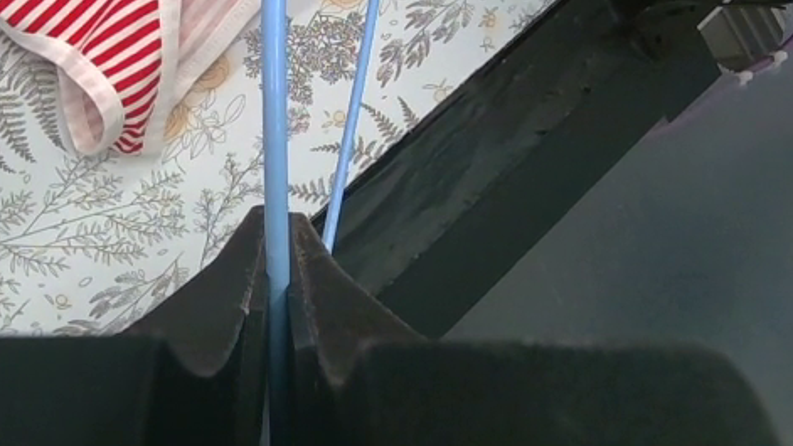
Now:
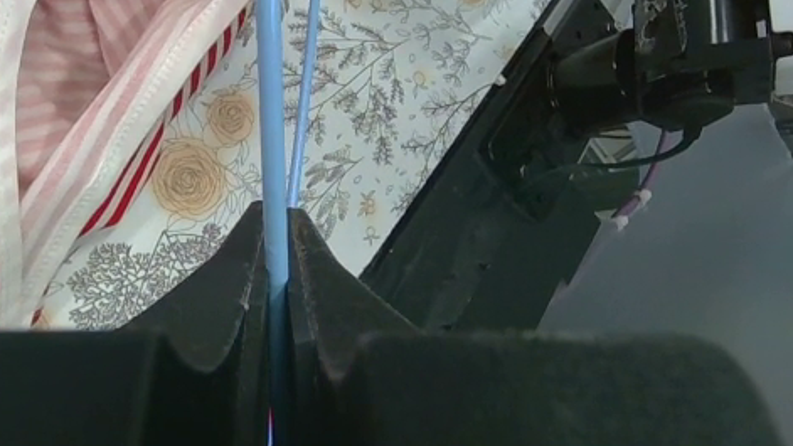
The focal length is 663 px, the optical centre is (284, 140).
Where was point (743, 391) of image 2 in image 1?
on the gripper
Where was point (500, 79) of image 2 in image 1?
out of view
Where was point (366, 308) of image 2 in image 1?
on the gripper
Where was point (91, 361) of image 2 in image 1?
on the gripper
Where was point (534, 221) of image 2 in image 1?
[649, 60]
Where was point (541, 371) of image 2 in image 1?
on the gripper
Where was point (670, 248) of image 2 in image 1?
out of view
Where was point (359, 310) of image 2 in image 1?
on the gripper
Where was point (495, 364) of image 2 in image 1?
on the gripper
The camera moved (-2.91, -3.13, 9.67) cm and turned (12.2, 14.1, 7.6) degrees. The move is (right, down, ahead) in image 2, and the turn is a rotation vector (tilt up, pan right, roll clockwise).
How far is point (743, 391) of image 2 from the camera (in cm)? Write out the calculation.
In image 1: it moves with the camera, so can't triangulate
Depth ~ 3.2 cm
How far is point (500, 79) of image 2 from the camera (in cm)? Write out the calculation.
In image 1: out of view, so can't triangulate
Depth ~ 46.5 cm
